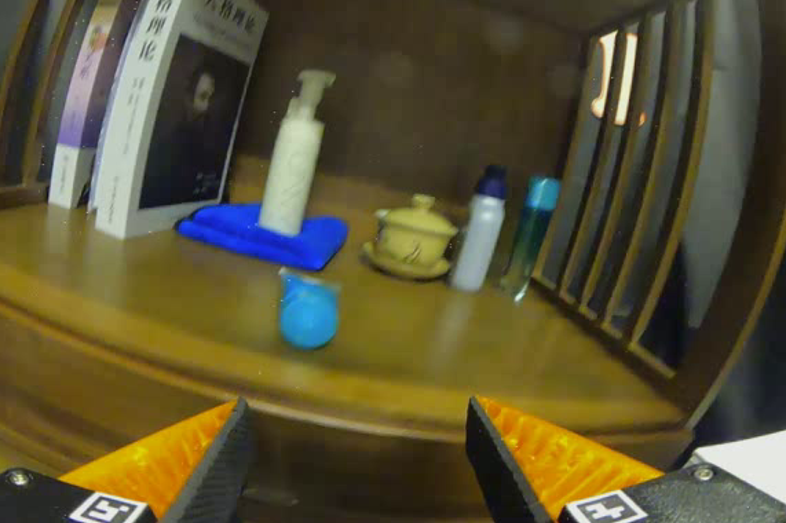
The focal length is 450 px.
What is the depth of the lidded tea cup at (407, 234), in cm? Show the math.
True size: about 7.6 cm
Edge pixels: (375, 225), (452, 248)
Size in pixels = sqrt((452 - 375)^2 + (248 - 225)^2) = 80 px
Distance = focal length * true size / size in pixels = 450 * 7.6 / 80 = 42.8 cm
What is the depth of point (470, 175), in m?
0.528
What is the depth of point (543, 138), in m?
0.518
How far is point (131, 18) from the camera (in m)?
0.343
